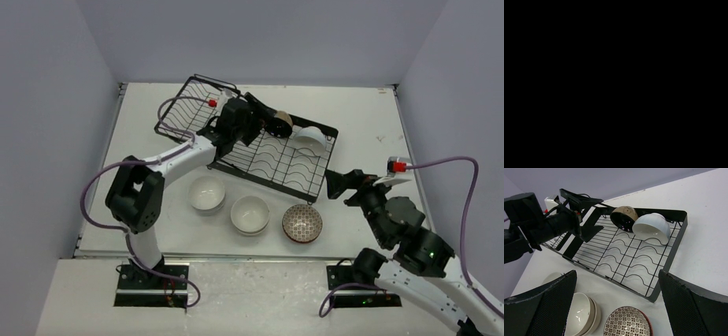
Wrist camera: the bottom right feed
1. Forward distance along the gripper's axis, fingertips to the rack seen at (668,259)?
0.141 m
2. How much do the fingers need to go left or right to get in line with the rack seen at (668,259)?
Right 0.133 m
